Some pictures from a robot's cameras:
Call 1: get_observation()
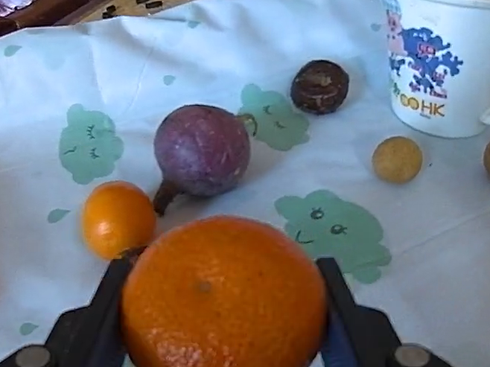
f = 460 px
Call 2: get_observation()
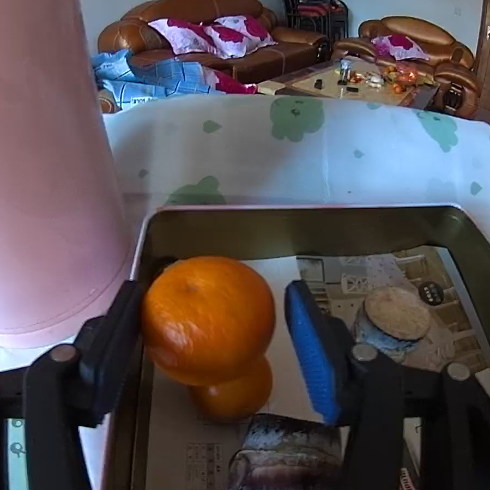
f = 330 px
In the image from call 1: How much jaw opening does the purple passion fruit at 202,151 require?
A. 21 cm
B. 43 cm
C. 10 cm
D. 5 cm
D
